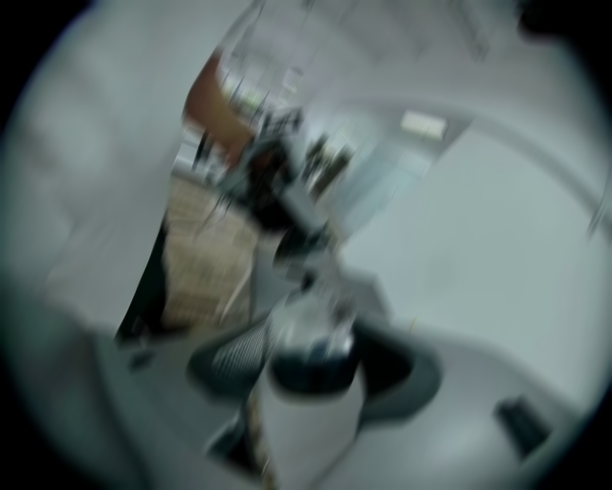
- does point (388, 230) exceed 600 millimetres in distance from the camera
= Yes.
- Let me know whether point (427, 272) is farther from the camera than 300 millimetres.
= Yes.
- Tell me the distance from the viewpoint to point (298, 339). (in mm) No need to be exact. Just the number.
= 94
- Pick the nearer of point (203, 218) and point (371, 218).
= point (203, 218)
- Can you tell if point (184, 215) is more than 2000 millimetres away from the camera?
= No.
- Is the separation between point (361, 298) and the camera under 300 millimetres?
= No.
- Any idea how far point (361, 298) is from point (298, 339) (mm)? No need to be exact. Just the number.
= 671
